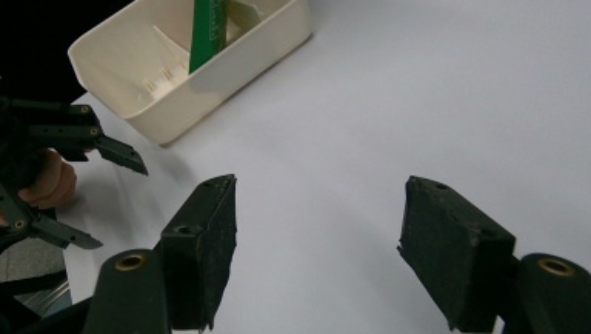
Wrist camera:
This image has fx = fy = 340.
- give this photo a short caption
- gripper over a white tabletop
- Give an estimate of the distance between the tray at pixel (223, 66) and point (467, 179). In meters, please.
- 0.23 m.
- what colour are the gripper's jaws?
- black
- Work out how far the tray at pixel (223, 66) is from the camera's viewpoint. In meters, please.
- 0.32 m.
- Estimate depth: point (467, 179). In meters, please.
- 0.20 m.
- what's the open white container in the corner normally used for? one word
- storage
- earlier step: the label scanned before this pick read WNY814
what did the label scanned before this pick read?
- WNY814
